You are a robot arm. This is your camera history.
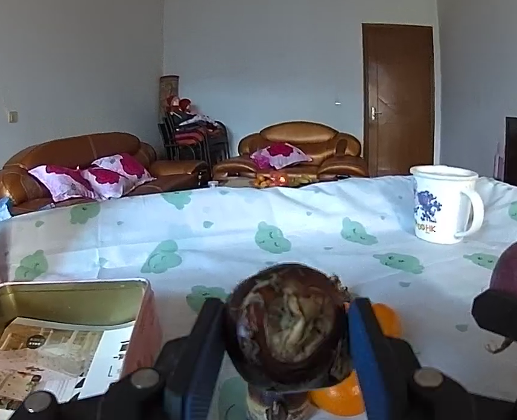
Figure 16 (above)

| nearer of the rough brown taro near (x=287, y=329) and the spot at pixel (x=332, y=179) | the rough brown taro near (x=287, y=329) |
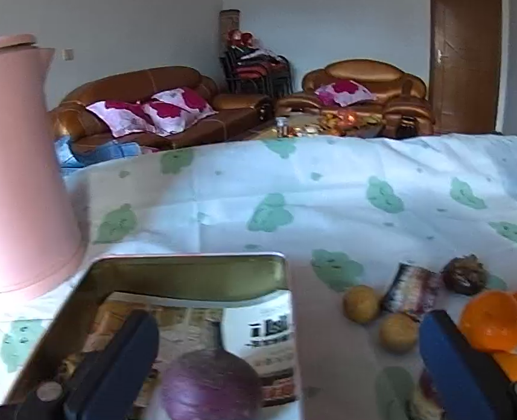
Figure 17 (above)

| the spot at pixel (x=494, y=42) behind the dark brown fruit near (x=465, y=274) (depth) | 3.05 m |
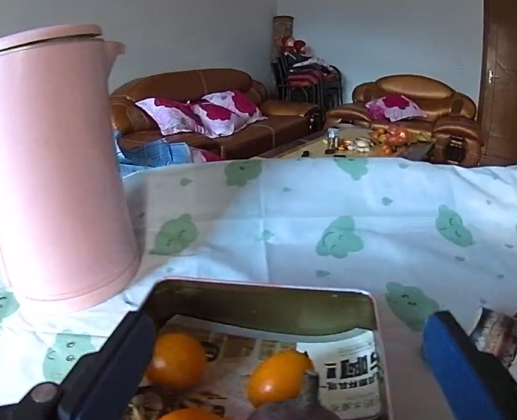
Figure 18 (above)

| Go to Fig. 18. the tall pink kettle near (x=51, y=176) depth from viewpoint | 0.25 m |
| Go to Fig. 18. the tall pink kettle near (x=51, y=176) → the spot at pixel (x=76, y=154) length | 0.03 m |
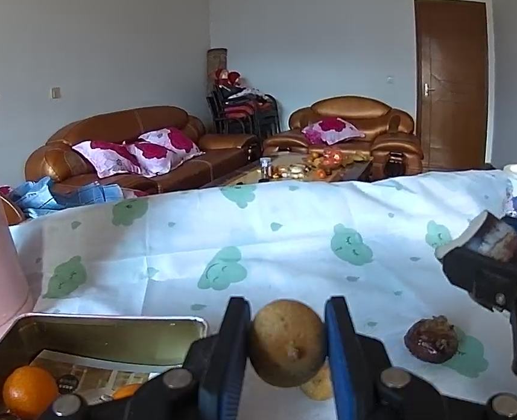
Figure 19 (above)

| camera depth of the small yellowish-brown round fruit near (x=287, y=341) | 0.10 m |
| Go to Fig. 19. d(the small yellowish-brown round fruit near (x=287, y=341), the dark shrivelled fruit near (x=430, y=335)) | 0.17 m |
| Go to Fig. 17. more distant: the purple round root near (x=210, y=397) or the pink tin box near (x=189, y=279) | the pink tin box |
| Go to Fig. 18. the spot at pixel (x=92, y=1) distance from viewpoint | 2.23 m |
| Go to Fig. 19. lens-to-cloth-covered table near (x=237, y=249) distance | 0.40 m |
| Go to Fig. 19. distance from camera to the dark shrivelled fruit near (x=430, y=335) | 0.23 m |
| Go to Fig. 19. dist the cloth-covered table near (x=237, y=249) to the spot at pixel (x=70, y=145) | 2.47 m |
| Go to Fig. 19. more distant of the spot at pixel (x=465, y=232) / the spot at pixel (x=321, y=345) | the spot at pixel (x=465, y=232) |
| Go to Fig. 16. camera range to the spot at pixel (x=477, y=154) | 2.96 m |
